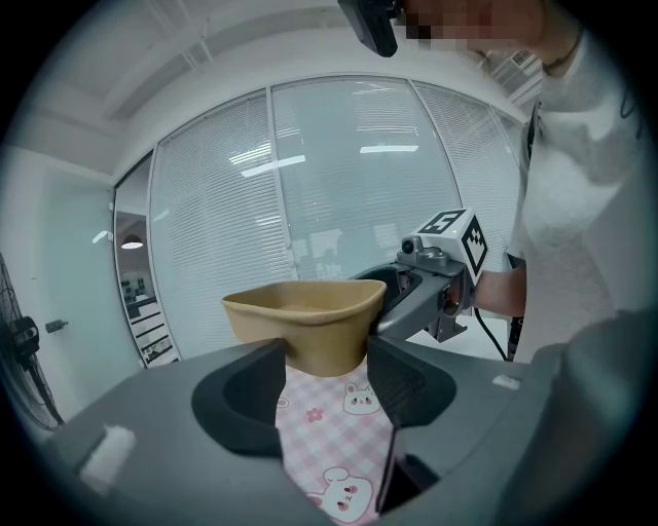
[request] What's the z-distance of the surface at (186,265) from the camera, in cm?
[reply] 81.4 cm
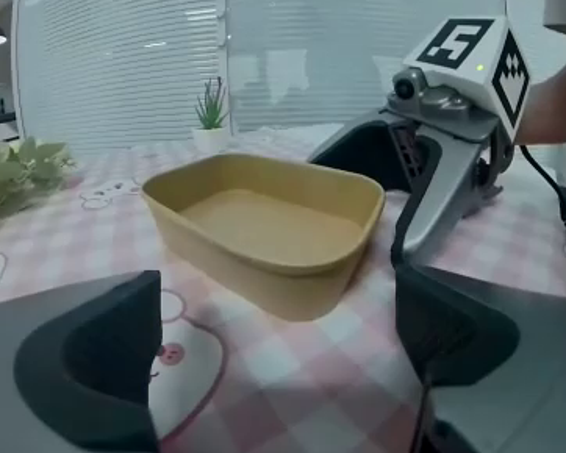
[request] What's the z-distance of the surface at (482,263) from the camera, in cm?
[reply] 14.7 cm
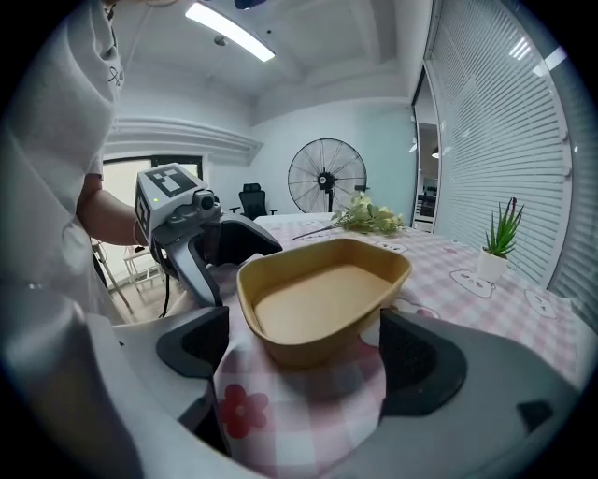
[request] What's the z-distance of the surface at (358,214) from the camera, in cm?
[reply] 39.4 cm
